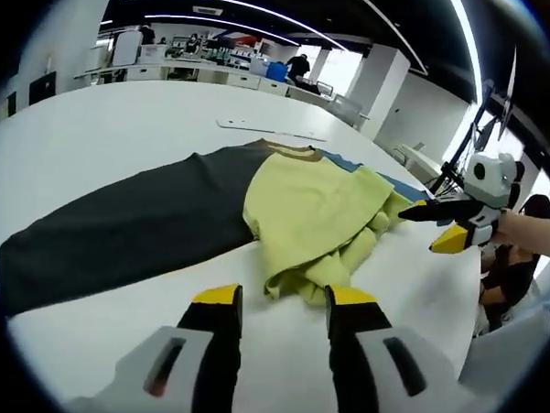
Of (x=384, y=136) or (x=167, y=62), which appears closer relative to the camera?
(x=167, y=62)

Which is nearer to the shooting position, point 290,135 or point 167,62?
point 290,135

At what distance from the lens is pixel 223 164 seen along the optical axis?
243 mm

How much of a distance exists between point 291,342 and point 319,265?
6.5 cm

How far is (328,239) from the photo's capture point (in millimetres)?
175

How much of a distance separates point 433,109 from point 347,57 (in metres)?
2.877

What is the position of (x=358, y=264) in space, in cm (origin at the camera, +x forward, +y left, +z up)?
(17.7, -8.4, -5.9)

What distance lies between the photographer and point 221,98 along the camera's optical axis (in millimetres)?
542

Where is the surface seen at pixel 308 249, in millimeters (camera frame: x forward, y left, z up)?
(153, -27, -35)

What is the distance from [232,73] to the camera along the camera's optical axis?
174.3 centimetres

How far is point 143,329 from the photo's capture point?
83mm

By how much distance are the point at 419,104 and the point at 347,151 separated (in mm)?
4817

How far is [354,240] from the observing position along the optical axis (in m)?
0.191

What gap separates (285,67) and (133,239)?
8.632 ft

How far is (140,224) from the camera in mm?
137

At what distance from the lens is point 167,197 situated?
172mm
